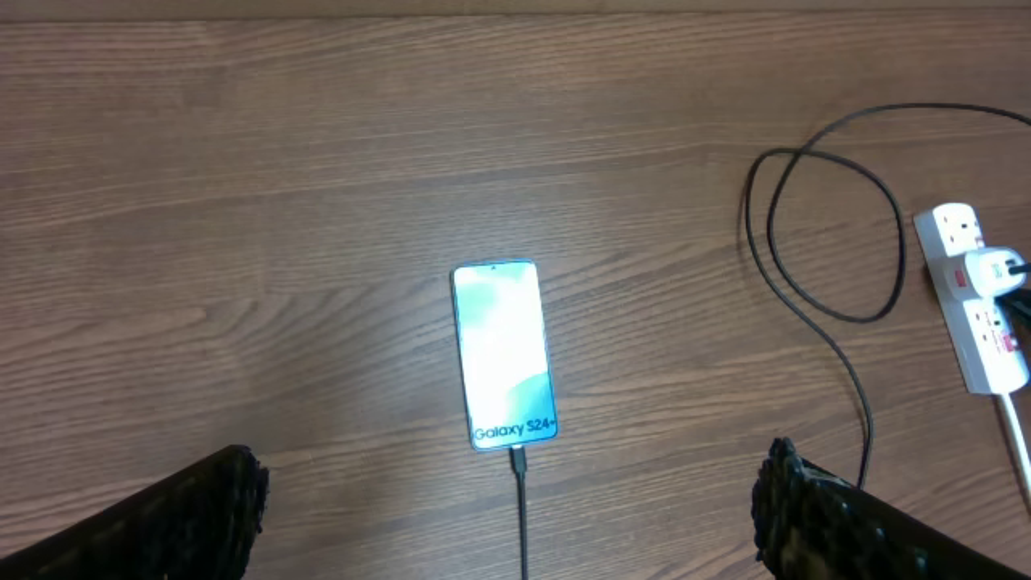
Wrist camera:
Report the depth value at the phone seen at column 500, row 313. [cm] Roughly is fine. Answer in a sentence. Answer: The distance from the camera to the phone seen at column 500, row 313 is 46 cm.
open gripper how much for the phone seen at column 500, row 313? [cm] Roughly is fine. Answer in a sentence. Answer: The phone seen at column 500, row 313 is approximately 7 cm in width.
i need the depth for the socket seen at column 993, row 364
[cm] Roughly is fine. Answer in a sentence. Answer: The socket seen at column 993, row 364 appears at a camera distance of 54 cm.
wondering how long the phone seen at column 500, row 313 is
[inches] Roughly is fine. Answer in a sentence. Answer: The estimated length of the phone seen at column 500, row 313 is 6 in.
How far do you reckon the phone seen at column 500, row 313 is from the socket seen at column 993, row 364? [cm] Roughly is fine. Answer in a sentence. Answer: The estimated distance from the socket seen at column 993, row 364 to the phone seen at column 500, row 313 is 52 cm.
